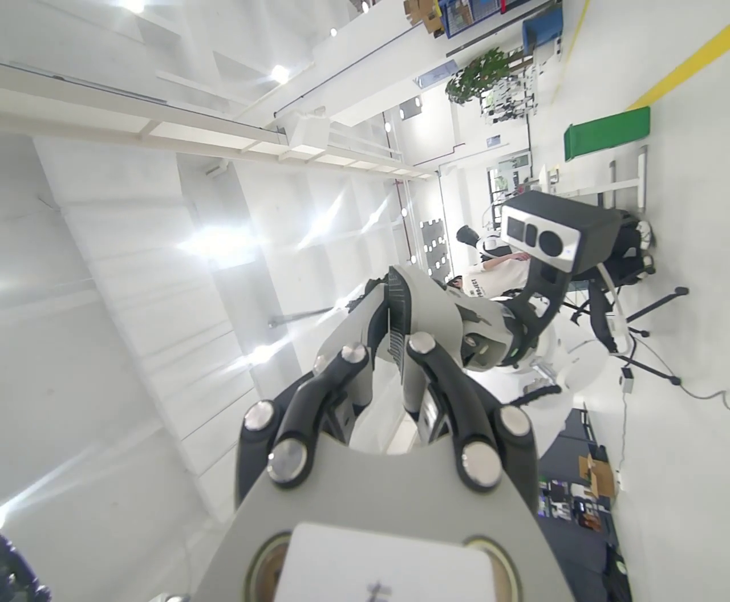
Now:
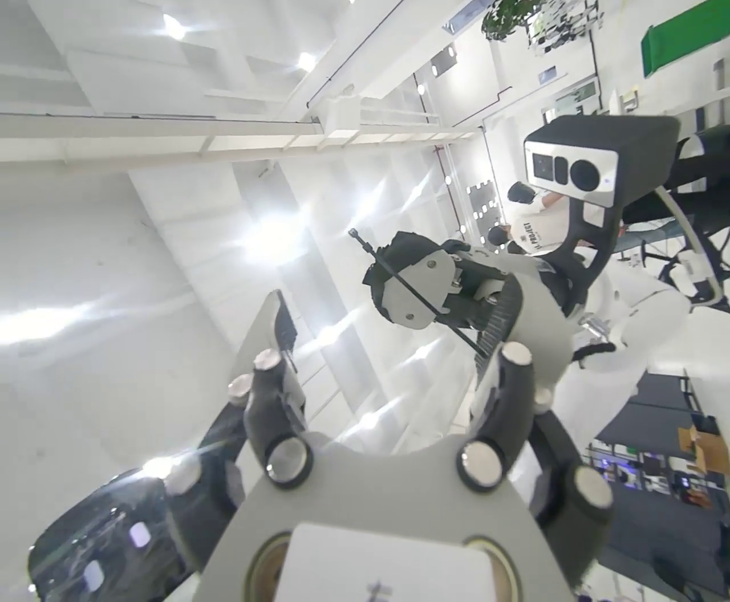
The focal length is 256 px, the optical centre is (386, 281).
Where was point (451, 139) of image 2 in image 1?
[410, 176]
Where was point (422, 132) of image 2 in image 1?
[385, 165]
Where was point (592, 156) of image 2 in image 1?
[559, 230]
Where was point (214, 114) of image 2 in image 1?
[165, 98]
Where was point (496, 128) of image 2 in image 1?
[449, 175]
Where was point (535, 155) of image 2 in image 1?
[510, 218]
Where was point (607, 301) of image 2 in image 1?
[551, 347]
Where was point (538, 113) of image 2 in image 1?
[484, 170]
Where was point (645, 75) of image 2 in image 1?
[566, 159]
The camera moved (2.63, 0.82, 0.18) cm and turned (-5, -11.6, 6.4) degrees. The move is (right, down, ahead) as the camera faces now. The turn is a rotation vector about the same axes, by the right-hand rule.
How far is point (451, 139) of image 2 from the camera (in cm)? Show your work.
Match in image 1: (410, 176)
Lens distortion: small
Corrected for the turn = (410, 176) rotated by (5, 11.6, -6.4) degrees = (452, 139)
Shift in x = 452 - 451 = 1 px, too small to triangulate
Depth by eye: about 685.9 cm
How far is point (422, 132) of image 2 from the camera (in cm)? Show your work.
Match in image 1: (385, 165)
Lens distortion: small
Corrected for the turn = (385, 165) rotated by (5, 11.6, -6.4) degrees = (423, 133)
Shift in x = 423 - 422 = 1 px, too small to triangulate
Depth by eye: about 620.4 cm
